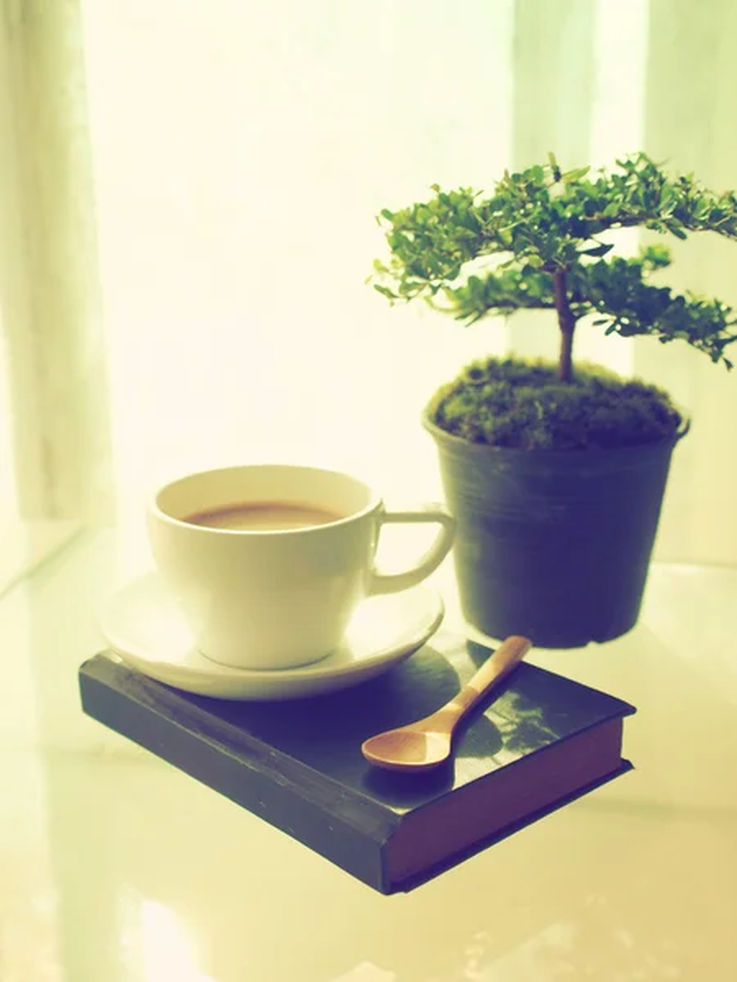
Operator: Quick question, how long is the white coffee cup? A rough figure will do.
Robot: approximately 12 cm
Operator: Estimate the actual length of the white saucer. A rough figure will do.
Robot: approximately 14 cm
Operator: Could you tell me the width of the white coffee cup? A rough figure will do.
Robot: approximately 9 cm
